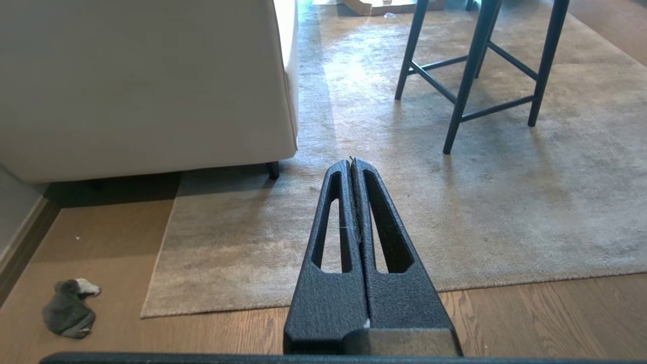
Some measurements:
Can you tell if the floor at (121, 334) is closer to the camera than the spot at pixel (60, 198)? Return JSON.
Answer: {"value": true}
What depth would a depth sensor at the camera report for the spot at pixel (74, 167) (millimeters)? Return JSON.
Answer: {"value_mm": 946}
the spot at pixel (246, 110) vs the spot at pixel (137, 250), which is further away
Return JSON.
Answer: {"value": "spot at pixel (137, 250)"}
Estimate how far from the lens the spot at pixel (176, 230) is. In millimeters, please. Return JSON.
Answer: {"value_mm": 1012}
